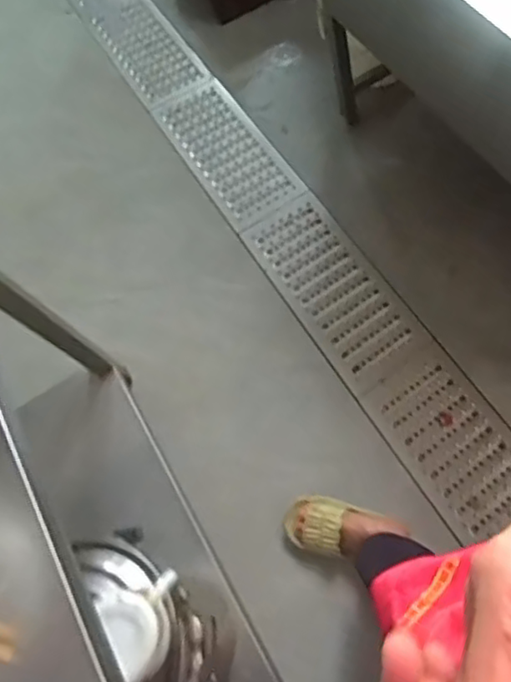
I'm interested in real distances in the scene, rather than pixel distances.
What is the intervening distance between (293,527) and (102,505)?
370mm

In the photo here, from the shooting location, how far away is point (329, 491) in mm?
1329

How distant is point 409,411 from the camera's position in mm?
1359

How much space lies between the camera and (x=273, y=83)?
5.933 feet

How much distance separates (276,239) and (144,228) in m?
0.39

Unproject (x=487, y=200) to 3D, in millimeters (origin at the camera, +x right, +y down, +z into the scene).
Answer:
(623, -372, 1417)

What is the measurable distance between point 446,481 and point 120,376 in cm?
76.3

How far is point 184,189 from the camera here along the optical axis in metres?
1.75

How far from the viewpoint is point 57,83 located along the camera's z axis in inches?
77.24

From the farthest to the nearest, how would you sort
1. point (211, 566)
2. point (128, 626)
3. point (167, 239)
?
point (167, 239) → point (211, 566) → point (128, 626)

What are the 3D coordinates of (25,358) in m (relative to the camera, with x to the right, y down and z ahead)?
(-0.447, 0.016, 1.360)

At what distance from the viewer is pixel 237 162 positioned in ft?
5.57

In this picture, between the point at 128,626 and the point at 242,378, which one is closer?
the point at 128,626

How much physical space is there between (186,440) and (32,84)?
1.34 m

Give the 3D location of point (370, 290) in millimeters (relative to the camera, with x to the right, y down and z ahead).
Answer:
(304, -134, 1473)

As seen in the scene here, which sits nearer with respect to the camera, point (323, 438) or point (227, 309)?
point (323, 438)

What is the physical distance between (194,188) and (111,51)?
666 millimetres

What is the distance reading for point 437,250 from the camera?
4.699 ft

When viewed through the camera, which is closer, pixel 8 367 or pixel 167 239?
pixel 8 367

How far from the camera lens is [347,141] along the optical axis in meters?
1.62

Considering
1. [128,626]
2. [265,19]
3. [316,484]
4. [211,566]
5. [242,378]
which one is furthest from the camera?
[265,19]

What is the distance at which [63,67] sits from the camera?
1.99 m

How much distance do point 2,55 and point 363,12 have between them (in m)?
1.43
